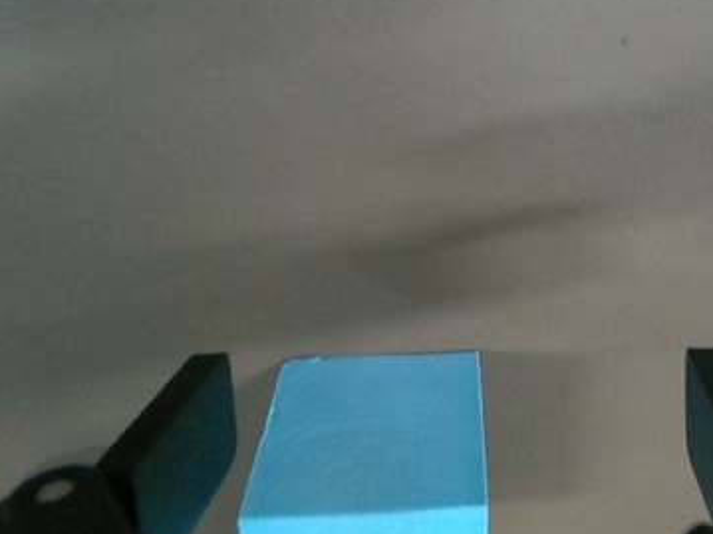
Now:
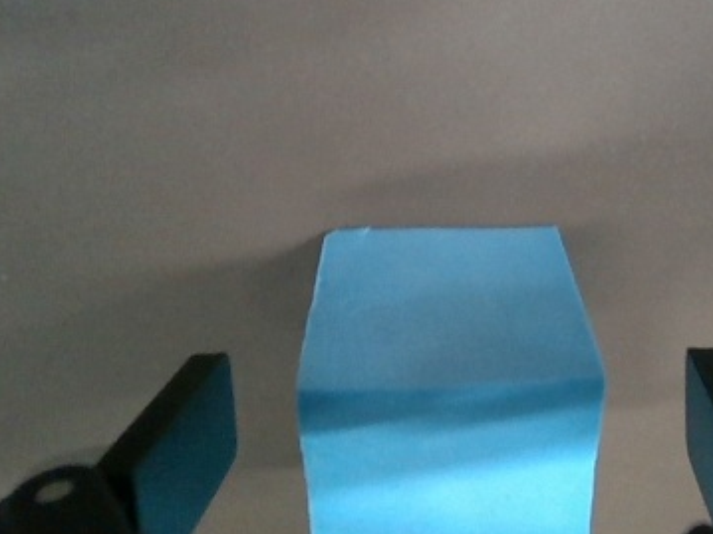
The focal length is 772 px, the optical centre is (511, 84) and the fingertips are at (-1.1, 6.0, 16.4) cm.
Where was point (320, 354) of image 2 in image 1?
[264, 485]
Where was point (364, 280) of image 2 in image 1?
[310, 411]
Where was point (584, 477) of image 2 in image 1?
out of view
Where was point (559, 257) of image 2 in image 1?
[470, 385]
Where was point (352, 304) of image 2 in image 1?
[295, 436]
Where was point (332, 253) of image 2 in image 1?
[286, 382]
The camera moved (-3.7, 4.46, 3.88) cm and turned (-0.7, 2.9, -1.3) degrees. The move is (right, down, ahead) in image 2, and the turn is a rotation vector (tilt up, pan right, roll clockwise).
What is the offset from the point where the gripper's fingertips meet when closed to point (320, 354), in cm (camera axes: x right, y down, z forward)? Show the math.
In image 1: (264, 485)
Lens distortion: small
Corrected for the turn = (264, 485) rotated by (0.7, -2.9, 1.3) degrees = (213, 474)
Disparity in y = 474 - 354 = 120 px
Pixels from centre = 474 - 84 = 390 px
Depth = (focal length * move down - pixels from centre * move ahead) / disparity = (772 * 4.46 - 390 * 3.88) / 120 = (3443.12 - 1513.2) / 120 = 1929.92 / 120 = 16.1 cm
Right of the camera = (x - centre x) * depth / focal length = (320 - 511) * 16.1 / 772 = -4.0 cm
Down from the camera = (y - centre y) * depth / focal length = (354 - 84) * 16.1 / 772 = 5.6 cm
From the fingertips = (right, down, depth) - fingertips = (-4.0, 5.6, 16.1) - (-1.1, 6.0, 16.4) = (-2.9, -0.4, -0.3) cm
Between the fingers? maybe
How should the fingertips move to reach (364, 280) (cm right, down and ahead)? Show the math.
In image 1: (310, 411)
Lens distortion: small
Corrected for the turn = (310, 411) rotated by (0.7, -2.9, 1.3) degrees = (261, 400)
Disparity in y = 400 - 280 = 120 px
Pixels from centre = 400 - 84 = 316 px
Depth = (focal length * move down - pixels from centre * move ahead) / disparity = (772 * 4.46 - 316 * 3.88) / 120 = (3443.12 - 1226.08) / 120 = 2217.04 / 120 = 18.5 cm
Right of the camera = (x - centre x) * depth / focal length = (364 - 511) * 18.5 / 772 = -3.5 cm
Down from the camera = (y - centre y) * depth / focal length = (280 - 84) * 18.5 / 772 = 4.7 cm
From the fingertips = (right, down, depth) - fingertips = (-3.5, 4.7, 18.5) - (-1.1, 6.0, 16.4) = (-2.4, -1.3, 2.1) cm
Between the fingers? no
